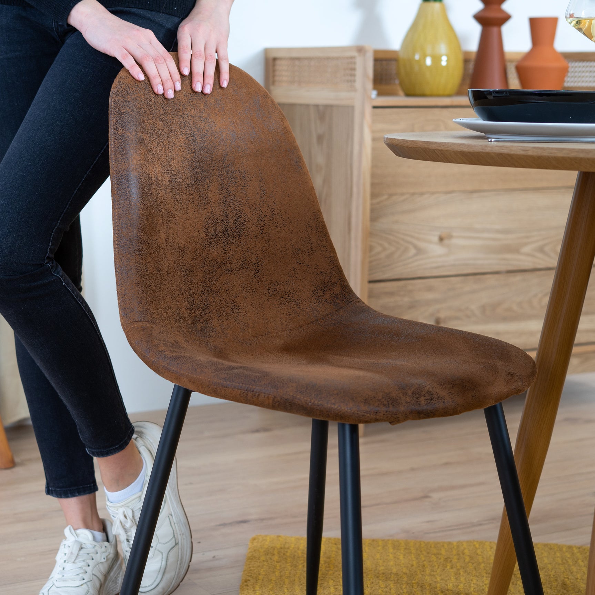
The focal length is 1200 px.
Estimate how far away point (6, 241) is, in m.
1.63
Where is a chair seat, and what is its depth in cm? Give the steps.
Location: (342, 367)
Edge pixels: (137, 352), (532, 376)
Size in the image = √((532 - 137)² + (376 - 352)²) = 396 px
Physical size ≈ 49.1 cm
Depth = focal length × physical size / size in the image = 1200 × 49.1 / 396 = 148.8 cm
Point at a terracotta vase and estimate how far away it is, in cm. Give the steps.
Location: (542, 58)
Edge pixels: (541, 89), (544, 17)
Size in the image = √((544 - 541)² + (89 - 17)²) = 72 px
Physical size ≈ 16.1 cm
Depth = focal length × physical size / size in the image = 1200 × 16.1 / 72 = 268.3 cm
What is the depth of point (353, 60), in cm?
245.2
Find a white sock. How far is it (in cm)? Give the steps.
Location: (128, 490)
Edge pixels: (109, 503), (146, 468)
Size in the image = √((146 - 109)² + (503 - 468)²) = 51 px
Physical size ≈ 7.7 cm
Depth = focal length × physical size / size in the image = 1200 × 7.7 / 51 = 181.2 cm
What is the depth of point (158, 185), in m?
1.60
